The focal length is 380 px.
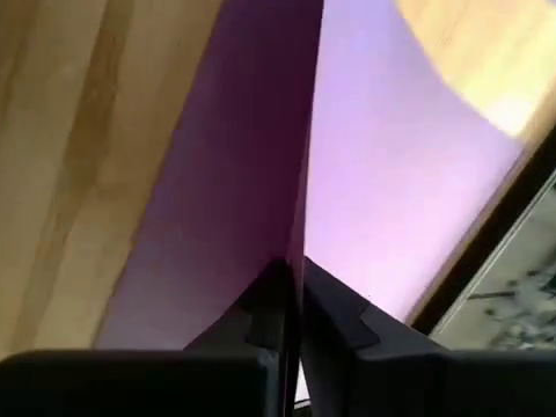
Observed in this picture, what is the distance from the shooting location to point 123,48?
0.118m

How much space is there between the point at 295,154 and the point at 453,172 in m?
0.154

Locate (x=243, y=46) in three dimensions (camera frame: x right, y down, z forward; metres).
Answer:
(-0.013, -0.061, 0.141)

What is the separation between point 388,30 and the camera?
17.6cm

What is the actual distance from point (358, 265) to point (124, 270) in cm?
17.2

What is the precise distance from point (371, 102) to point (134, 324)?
0.165 meters

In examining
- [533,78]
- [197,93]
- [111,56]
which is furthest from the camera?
[533,78]

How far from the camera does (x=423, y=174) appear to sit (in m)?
0.260

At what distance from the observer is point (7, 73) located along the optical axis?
4.10 inches

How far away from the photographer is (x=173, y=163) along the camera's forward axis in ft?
0.489

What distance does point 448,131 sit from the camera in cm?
24.9

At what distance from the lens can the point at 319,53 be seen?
6.36 inches

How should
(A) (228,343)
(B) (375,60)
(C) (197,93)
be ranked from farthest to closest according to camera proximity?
(B) (375,60)
(C) (197,93)
(A) (228,343)

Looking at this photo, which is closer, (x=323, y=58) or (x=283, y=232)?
(x=323, y=58)

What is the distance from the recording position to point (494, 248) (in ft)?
1.196

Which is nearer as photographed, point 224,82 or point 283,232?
point 224,82

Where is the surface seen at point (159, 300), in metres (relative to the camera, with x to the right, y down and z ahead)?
(-0.060, 0.047, 0.187)

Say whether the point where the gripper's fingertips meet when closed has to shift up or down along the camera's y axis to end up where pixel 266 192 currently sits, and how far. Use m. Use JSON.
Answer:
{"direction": "up", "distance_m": 0.027}

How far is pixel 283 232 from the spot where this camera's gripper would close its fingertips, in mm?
97

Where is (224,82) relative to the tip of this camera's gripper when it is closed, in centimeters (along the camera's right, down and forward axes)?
(-2.5, -6.7, 3.4)

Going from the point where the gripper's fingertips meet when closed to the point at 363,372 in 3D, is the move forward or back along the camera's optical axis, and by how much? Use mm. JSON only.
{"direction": "back", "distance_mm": 54}

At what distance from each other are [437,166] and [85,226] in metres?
0.223

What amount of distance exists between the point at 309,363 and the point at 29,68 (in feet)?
0.371

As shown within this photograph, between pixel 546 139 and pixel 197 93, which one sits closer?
pixel 197 93

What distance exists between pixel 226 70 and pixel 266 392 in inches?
5.08

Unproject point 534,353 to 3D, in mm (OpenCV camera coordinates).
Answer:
(24, 14, 37)

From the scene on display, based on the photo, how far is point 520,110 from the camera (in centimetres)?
28.6
